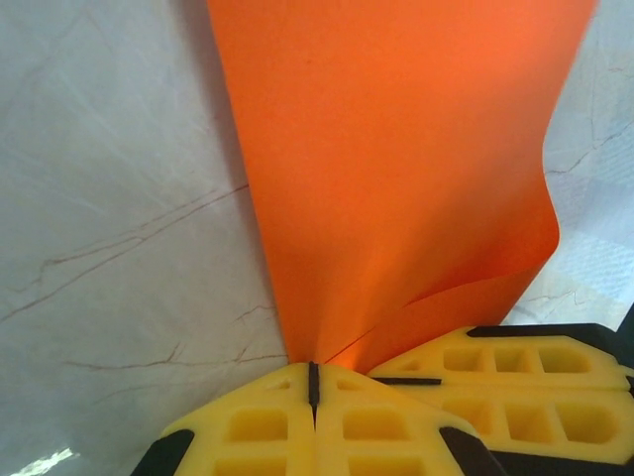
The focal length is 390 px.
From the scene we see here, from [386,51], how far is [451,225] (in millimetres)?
52

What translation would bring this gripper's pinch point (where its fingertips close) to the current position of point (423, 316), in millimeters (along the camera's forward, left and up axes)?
(17, -31, 13)

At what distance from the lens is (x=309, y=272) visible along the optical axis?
80 millimetres

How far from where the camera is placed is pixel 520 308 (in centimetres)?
16.4

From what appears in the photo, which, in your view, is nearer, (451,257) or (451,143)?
(451,143)

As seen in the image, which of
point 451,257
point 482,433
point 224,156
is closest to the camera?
point 224,156

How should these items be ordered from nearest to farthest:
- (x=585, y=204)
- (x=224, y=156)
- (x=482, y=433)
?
(x=224, y=156) → (x=482, y=433) → (x=585, y=204)

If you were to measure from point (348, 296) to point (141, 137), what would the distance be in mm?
55

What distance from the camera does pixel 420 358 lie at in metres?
0.109

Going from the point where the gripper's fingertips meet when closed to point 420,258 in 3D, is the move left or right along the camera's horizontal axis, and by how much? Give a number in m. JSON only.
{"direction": "right", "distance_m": 0.028}

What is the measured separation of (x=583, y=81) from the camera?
0.395 feet

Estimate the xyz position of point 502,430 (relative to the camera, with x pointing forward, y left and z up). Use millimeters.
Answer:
(83, -41, -41)

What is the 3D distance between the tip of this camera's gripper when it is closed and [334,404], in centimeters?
2.3

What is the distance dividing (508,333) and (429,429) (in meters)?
0.063

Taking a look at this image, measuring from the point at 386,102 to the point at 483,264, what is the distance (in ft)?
0.234

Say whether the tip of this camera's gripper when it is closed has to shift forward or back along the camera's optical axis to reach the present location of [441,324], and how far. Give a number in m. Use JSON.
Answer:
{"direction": "forward", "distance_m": 0.022}

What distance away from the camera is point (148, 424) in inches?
2.86

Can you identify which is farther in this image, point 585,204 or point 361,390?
point 585,204

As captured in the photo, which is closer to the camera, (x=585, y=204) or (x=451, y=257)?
(x=451, y=257)

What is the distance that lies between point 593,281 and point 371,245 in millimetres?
194

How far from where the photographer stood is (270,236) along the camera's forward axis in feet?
0.234

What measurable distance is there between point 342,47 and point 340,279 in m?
0.046

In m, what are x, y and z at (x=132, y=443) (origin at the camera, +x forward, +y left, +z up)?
(0.072, 0.034, -0.038)

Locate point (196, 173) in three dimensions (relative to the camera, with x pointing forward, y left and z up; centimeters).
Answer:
(6.0, 1.8, 1.0)

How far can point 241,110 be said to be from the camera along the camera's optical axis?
5.9 cm

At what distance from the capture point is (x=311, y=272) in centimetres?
8.0

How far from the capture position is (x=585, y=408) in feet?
0.278
